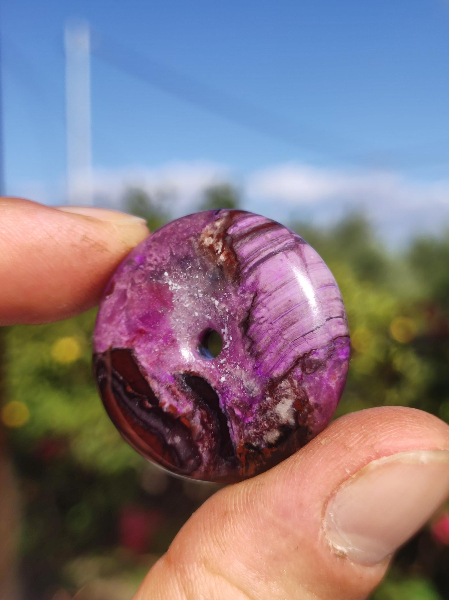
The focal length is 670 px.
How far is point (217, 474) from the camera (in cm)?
8.4
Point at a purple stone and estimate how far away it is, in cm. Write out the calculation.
Position in the image: (252, 359)
Edges: (190, 476), (249, 212)
Apparent size = sqrt((249 - 190)**2 + (476 - 212)**2) = 271 px
Actual size ~ 3.4 cm
Distance = focal length * actual size / apparent size = 670 * 3.4 / 271 = 8.4 cm
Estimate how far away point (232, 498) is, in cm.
8.4
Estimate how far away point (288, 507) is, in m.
0.081
